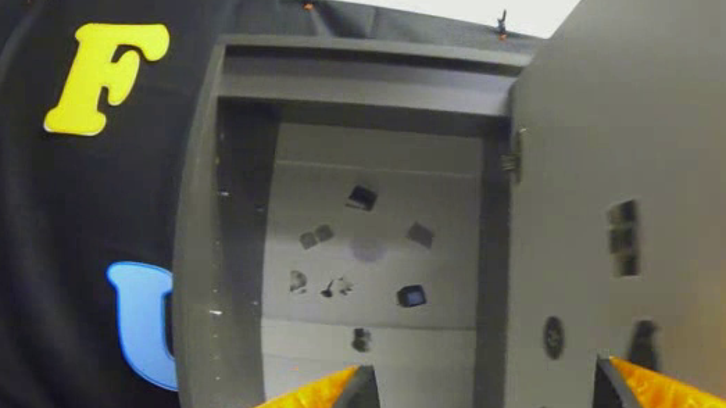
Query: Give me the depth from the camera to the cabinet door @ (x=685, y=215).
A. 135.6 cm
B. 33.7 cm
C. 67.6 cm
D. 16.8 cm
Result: D
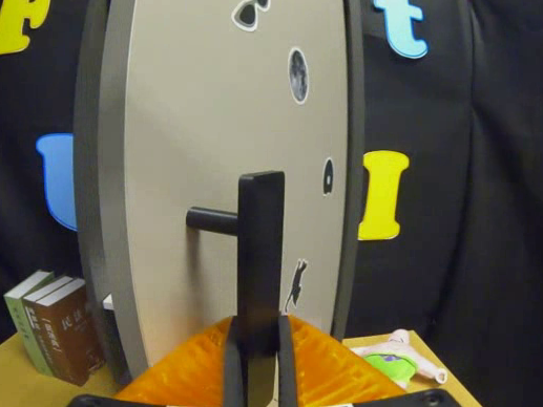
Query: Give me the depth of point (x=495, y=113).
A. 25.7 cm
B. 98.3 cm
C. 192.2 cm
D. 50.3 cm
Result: B
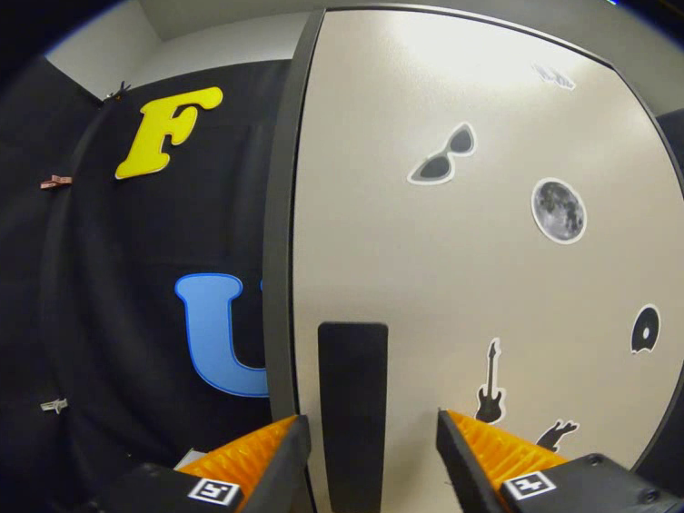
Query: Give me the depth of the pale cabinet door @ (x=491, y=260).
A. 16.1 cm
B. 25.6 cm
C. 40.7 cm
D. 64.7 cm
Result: A
